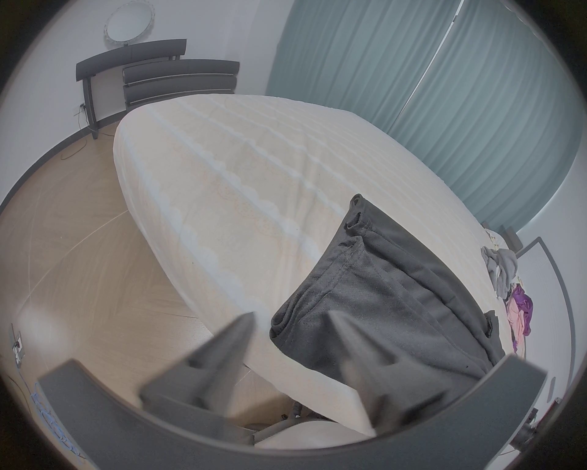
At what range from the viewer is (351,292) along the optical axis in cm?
13.8

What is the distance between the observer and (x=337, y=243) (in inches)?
6.37

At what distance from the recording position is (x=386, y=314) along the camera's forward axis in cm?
13.5

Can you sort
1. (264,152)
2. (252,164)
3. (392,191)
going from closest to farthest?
1. (252,164)
2. (264,152)
3. (392,191)

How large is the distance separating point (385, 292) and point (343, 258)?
5.9 centimetres

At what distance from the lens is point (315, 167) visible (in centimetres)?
24.3

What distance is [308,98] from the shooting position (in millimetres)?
1479

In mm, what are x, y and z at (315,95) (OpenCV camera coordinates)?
(253, -1568, 1423)

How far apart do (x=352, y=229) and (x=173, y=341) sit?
57.5cm

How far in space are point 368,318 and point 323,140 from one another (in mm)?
359

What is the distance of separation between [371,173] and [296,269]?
0.299 m

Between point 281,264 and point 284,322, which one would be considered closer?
point 284,322

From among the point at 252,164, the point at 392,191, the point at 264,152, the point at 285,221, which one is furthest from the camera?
the point at 392,191

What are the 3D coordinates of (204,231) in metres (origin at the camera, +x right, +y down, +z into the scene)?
(-0.078, -0.003, 0.129)

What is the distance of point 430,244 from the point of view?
0.239 m

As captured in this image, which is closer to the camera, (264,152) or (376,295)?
(376,295)

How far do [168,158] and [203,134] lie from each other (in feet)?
0.267

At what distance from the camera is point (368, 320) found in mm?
130

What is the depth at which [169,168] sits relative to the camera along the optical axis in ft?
0.504

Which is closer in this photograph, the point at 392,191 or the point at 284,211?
the point at 284,211

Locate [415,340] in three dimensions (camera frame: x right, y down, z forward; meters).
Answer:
(0.134, 0.115, 0.125)

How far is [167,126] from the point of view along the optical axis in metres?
0.199

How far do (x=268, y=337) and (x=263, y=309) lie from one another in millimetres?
22
